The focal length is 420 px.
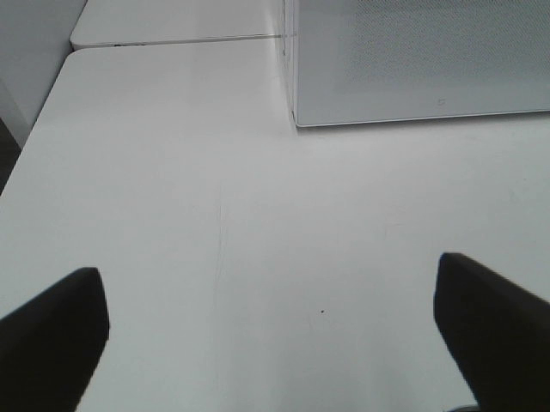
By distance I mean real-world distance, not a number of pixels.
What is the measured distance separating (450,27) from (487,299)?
0.420m

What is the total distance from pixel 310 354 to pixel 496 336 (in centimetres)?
28.9

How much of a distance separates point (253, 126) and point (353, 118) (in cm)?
13.0

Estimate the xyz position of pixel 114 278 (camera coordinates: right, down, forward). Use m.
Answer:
(-0.155, 0.089, 0.417)

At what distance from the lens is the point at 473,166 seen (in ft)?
1.634

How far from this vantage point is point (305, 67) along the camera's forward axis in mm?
464

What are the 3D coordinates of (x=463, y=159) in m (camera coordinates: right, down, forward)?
(0.225, -0.033, 0.506)

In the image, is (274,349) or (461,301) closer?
(461,301)

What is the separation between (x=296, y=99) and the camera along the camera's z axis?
0.499 meters

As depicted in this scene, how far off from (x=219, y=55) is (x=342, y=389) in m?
0.522

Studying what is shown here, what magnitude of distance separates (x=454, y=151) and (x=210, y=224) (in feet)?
0.997

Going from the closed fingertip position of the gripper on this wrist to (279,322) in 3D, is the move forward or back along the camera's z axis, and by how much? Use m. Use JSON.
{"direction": "forward", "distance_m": 0.260}

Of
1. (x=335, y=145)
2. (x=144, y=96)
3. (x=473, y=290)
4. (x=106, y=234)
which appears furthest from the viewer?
(x=144, y=96)

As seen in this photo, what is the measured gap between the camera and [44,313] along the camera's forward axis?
9.2cm

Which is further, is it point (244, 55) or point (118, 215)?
point (244, 55)

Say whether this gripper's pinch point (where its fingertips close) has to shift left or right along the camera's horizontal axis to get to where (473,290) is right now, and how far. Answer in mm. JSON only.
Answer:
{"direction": "right", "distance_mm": 48}

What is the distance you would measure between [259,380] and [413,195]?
0.256 metres

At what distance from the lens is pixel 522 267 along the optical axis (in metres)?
0.408

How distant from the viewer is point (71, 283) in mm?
105

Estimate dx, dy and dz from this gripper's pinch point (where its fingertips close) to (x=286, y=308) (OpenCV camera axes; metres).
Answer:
(0.012, 0.080, 0.268)

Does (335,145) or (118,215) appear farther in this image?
(335,145)

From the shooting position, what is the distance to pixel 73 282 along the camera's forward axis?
0.105 metres

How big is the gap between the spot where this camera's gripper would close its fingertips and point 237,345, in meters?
0.271

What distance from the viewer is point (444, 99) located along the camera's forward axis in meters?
0.516

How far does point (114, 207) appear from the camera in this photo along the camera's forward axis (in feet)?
1.567

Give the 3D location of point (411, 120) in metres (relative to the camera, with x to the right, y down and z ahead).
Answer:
(0.177, -0.086, 0.548)

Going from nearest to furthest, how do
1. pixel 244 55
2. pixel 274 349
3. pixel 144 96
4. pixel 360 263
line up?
pixel 274 349 → pixel 360 263 → pixel 144 96 → pixel 244 55
